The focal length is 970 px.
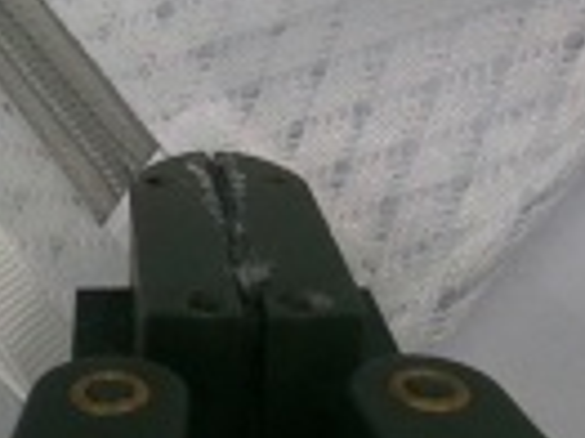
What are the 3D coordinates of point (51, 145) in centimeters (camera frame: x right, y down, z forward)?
(-2.6, -0.8, 10.3)

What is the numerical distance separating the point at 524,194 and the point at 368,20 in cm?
2.8

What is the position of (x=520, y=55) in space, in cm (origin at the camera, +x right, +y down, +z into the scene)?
(2.6, -1.9, 11.8)

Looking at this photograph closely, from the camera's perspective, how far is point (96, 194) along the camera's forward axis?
0.101m

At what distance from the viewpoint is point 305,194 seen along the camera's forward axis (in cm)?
9.1

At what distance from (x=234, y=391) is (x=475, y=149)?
0.050 meters

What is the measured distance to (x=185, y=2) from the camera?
0.123 meters

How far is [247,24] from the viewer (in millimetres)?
118

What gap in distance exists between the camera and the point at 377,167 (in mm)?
106

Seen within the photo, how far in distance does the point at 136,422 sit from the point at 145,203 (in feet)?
0.091

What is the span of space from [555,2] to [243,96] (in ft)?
0.133

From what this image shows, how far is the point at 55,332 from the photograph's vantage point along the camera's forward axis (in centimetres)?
9.1

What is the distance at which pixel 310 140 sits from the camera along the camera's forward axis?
0.342 ft

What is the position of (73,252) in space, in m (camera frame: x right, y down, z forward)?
(-0.023, 0.003, 0.099)

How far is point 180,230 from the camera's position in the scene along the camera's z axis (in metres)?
0.085

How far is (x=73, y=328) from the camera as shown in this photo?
84 millimetres
